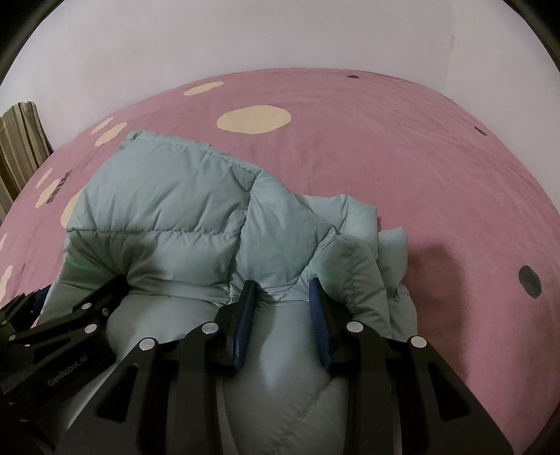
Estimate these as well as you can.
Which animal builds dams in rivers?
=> The beaver
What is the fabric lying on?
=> A pink spotted cloth surface
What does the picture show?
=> Black gripper fingers are at a bunched-up, pale grey-green piece of fabric on a pink surface with yellowish and dark spots.
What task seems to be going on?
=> The gripper seems to be handling a piece of cloth, perhaps to fold or pick it up.
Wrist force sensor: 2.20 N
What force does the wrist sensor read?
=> The wrist sensor reads 2.20 N.
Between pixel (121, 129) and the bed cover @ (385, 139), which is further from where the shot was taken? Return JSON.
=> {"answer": "pixel (121, 129)"}
